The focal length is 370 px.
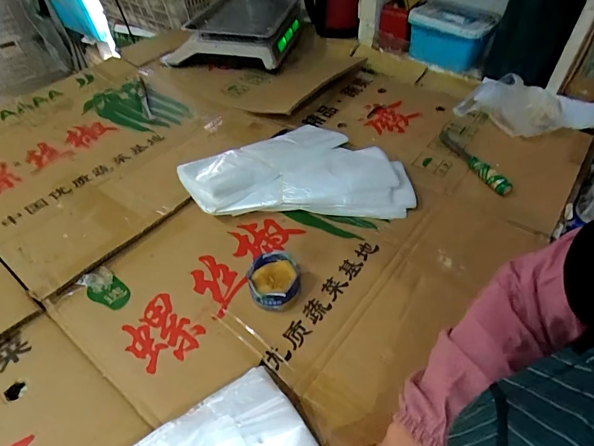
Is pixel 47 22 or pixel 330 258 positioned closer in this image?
pixel 330 258

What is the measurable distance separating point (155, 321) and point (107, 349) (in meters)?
0.065

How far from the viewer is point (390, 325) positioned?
0.494 meters

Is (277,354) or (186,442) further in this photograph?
(277,354)

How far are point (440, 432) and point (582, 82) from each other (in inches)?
35.27

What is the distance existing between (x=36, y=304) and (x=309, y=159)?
0.476 meters

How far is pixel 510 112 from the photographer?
2.533ft

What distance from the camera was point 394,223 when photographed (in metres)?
0.607

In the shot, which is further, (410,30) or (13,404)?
(410,30)

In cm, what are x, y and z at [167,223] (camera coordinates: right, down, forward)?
(-21.6, 0.0, 62.4)

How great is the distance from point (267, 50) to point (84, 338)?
0.728m

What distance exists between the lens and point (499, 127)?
2.543 feet

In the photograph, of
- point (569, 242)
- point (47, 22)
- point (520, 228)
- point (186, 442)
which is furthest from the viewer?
point (47, 22)

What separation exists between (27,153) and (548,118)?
41.75 inches

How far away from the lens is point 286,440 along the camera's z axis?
376mm

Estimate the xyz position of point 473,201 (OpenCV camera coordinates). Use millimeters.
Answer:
(312, -38, 662)

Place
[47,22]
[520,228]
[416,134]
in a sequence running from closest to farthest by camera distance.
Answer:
[520,228] < [416,134] < [47,22]

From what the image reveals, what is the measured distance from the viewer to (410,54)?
98.2 cm

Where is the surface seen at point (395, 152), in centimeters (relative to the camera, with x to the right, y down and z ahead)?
(19.9, -14.2, 75.5)

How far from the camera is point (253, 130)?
2.677 ft

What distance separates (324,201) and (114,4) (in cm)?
125.4

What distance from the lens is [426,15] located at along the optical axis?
93.5 cm

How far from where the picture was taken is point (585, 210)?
673 mm
